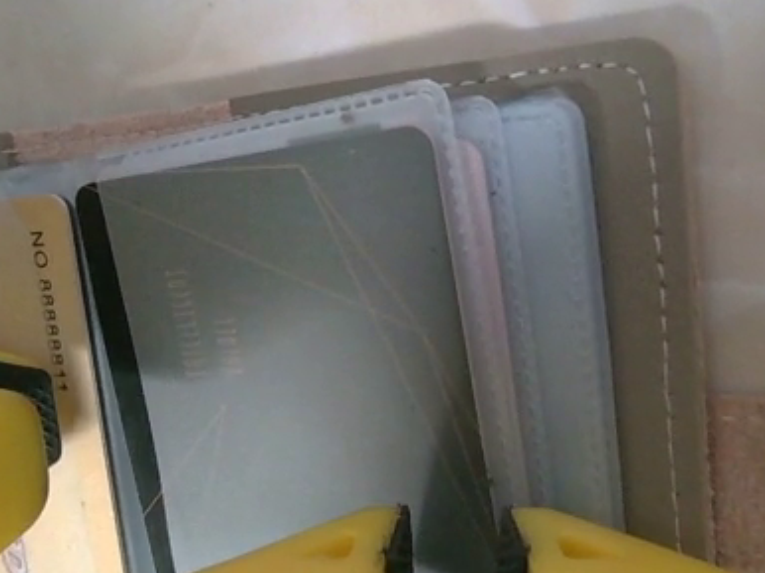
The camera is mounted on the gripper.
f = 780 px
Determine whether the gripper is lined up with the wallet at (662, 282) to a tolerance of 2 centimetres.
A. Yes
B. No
B. No

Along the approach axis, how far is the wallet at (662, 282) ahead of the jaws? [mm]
11 millimetres

